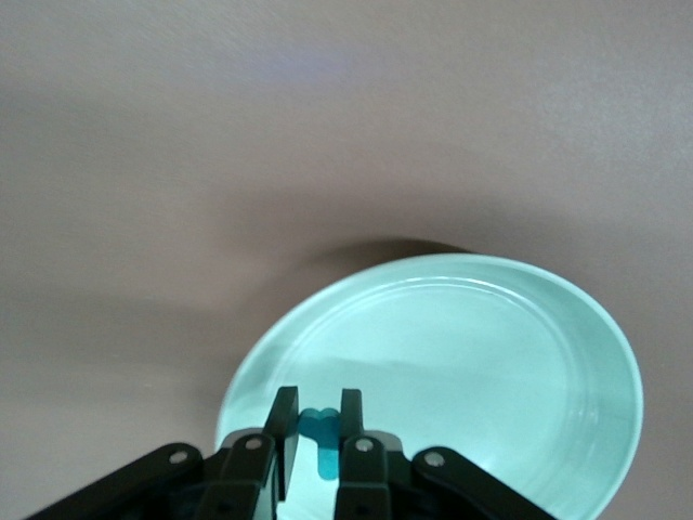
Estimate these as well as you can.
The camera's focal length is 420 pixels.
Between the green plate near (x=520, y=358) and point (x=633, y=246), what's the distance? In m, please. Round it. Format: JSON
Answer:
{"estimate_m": 0.07}
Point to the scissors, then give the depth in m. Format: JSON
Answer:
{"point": null, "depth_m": null}
